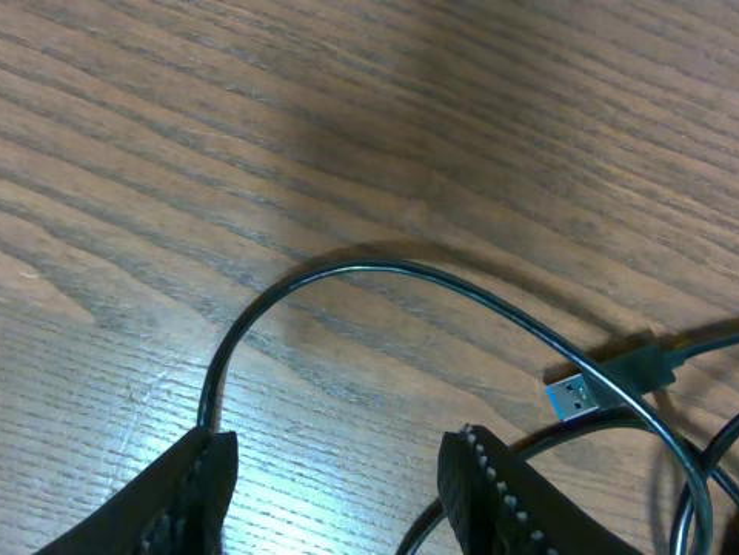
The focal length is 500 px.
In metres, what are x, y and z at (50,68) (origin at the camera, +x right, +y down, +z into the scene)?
(-0.099, -0.065, 0.149)

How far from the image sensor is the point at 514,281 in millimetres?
169

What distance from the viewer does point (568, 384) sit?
0.557 ft

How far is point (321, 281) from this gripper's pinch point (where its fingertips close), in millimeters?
75

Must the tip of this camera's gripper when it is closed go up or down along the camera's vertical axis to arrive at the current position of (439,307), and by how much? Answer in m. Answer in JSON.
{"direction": "up", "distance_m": 0.024}

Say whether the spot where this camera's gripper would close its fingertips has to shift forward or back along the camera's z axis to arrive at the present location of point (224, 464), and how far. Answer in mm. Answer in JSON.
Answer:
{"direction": "back", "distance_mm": 20}

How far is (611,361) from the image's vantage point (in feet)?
0.56

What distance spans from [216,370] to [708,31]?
19.4 cm

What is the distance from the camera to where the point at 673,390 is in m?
0.18

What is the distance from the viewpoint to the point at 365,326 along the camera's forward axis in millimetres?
165

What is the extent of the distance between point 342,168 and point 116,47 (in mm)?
80

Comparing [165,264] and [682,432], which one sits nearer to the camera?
[165,264]

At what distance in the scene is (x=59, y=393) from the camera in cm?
15.7

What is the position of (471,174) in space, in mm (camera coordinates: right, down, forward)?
(33, -33, 164)

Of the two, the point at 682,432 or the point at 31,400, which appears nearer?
the point at 31,400

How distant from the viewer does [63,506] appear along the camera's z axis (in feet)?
0.52

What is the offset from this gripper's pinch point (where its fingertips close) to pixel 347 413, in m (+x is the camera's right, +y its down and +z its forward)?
(-0.001, 0.012, 0.072)

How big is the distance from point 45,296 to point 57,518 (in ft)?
0.24

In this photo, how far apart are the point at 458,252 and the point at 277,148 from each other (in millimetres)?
67

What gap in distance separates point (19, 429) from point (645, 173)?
223mm

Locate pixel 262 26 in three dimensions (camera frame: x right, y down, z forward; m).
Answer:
(-0.034, -0.078, 0.154)

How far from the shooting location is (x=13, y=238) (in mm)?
151

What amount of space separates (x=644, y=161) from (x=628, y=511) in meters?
0.12

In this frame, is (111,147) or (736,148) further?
(736,148)

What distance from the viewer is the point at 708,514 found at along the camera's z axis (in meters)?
0.17
